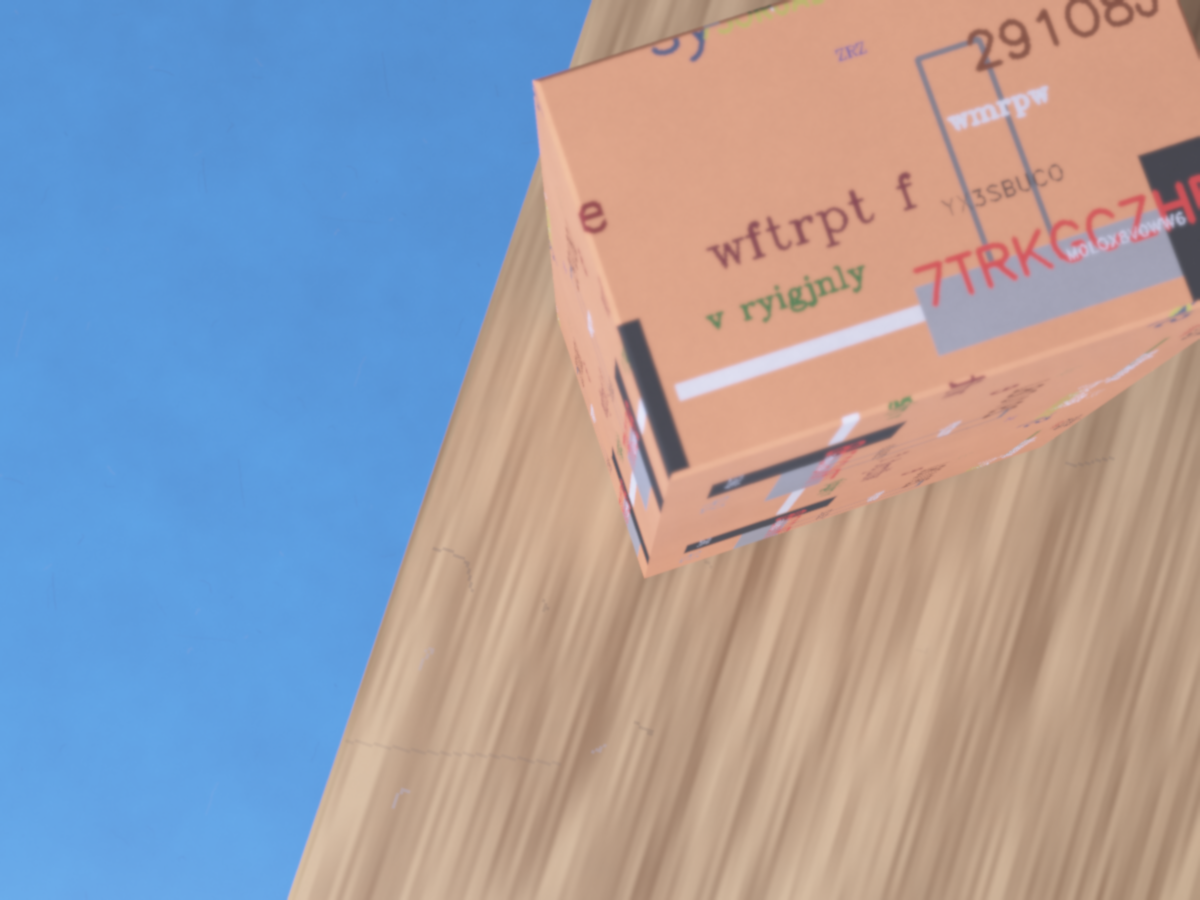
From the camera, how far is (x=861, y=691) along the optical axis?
0.446 meters

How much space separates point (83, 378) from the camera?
4.127 ft

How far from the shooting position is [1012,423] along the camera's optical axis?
372 millimetres

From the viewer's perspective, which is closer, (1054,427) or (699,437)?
(699,437)

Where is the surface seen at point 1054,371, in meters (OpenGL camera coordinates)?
(0.069, 0.012, -0.310)

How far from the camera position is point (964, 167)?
29.1 centimetres

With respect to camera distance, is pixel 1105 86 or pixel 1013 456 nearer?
pixel 1105 86

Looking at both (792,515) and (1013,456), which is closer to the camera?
(792,515)

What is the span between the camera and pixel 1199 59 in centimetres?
29.4

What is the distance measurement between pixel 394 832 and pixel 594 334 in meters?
0.148

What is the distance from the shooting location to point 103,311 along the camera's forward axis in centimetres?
126.4

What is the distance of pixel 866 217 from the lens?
0.952 ft

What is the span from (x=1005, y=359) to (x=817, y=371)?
0.087 feet

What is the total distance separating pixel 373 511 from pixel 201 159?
248 millimetres

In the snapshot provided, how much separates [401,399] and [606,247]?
3.195 ft

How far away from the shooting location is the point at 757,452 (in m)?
0.286

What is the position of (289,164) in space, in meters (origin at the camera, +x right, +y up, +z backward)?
(-0.194, 0.179, -1.277)
